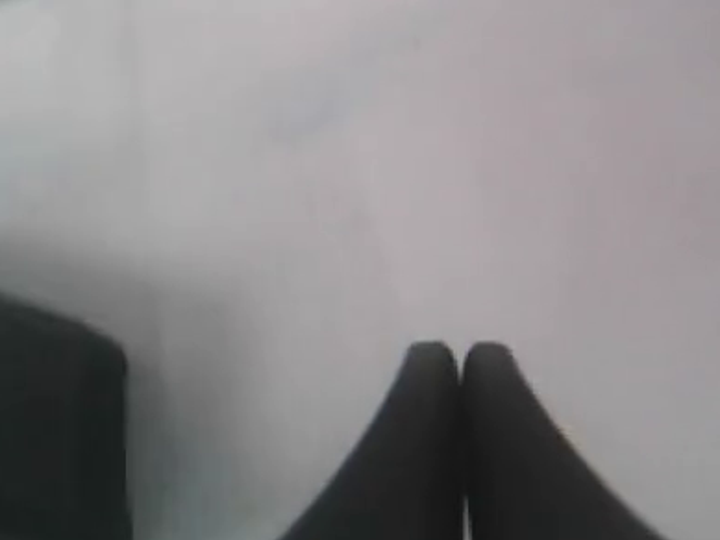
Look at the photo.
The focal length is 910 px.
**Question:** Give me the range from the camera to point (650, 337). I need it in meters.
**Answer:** roughly 0.310 m

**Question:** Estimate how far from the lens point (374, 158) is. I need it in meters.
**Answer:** roughly 0.412 m

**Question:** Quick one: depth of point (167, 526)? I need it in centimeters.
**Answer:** roughly 35.2 cm

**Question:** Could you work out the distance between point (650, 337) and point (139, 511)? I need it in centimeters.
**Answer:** roughly 20.0 cm

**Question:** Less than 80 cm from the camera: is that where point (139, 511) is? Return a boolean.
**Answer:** true

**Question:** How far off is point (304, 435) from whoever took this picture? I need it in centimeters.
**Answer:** roughly 34.7 cm

